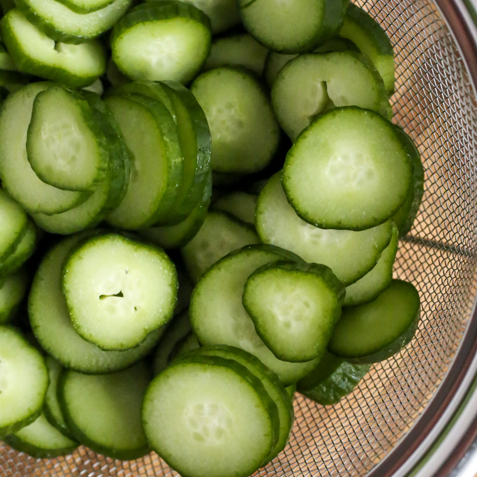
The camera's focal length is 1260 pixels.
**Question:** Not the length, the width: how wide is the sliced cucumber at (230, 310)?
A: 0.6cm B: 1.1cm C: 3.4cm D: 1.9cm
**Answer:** C

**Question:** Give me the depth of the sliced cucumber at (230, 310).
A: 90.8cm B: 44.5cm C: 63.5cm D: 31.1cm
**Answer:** D

